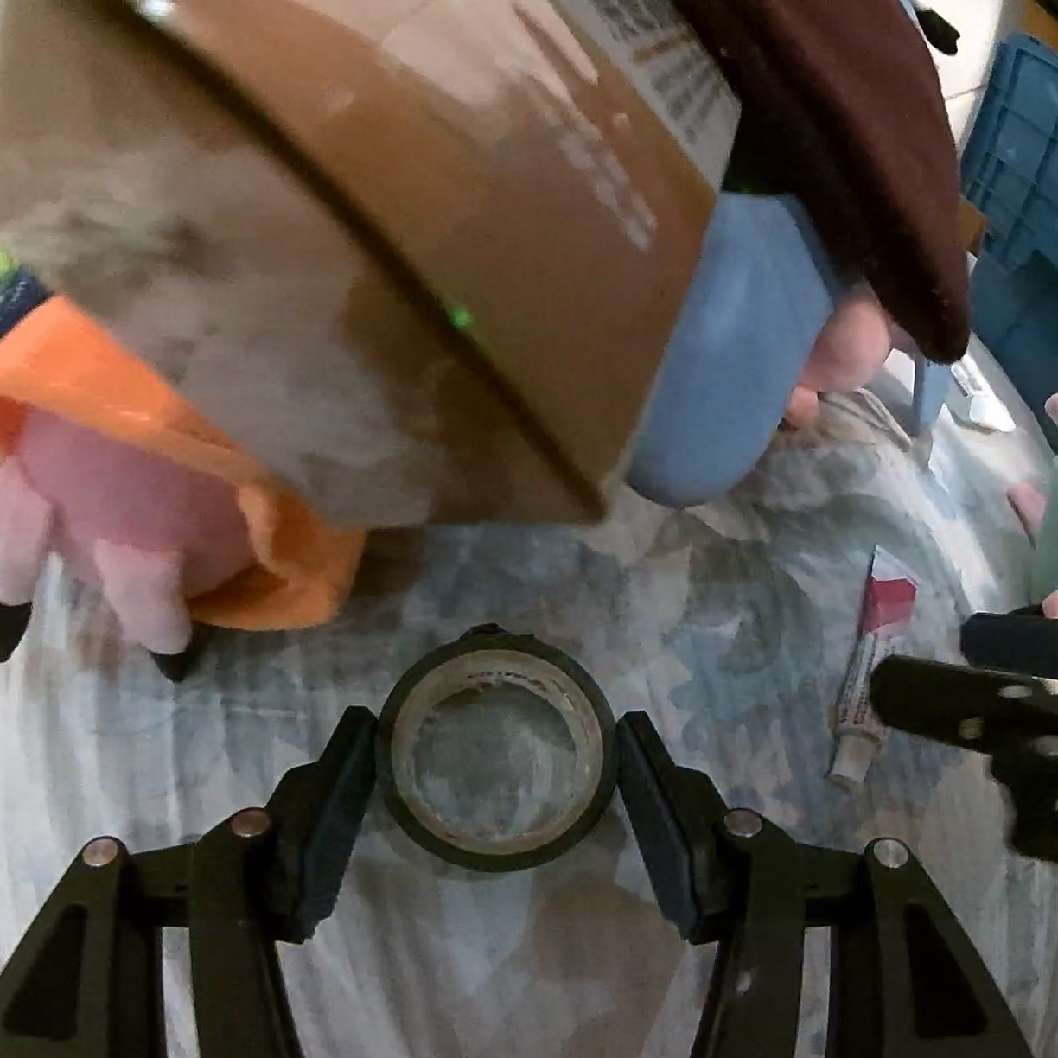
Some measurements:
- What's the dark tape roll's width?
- 5.2 cm
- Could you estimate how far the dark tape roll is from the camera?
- 11.7 cm
